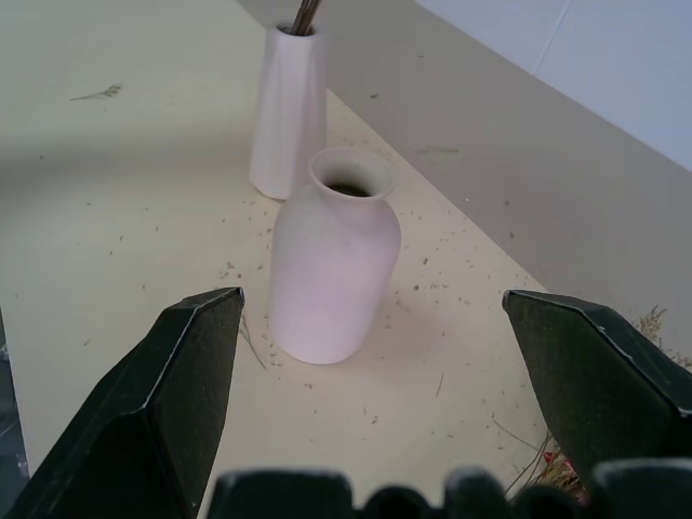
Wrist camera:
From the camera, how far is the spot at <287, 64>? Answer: Roughly 32.5cm.
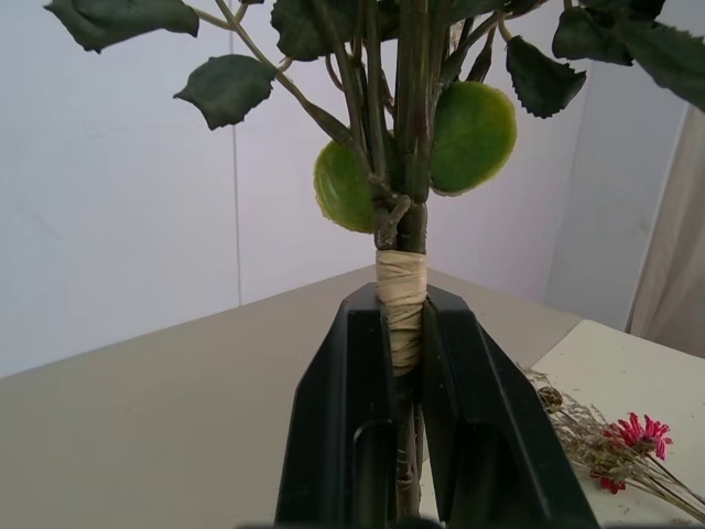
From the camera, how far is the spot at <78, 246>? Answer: Roughly 50.4cm.
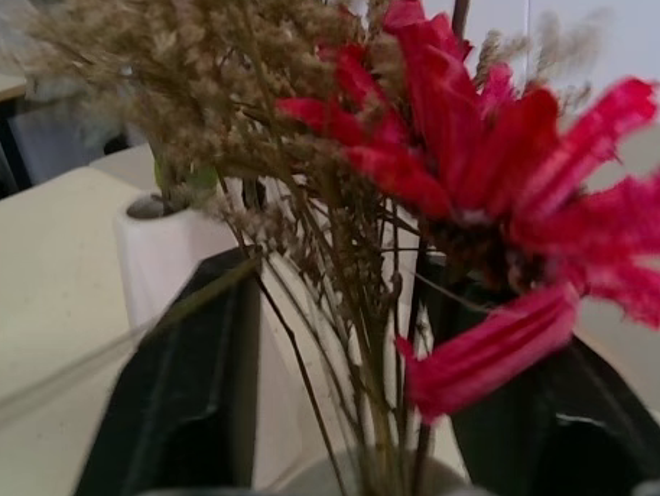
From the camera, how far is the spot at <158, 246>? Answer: Roughly 23.0cm.
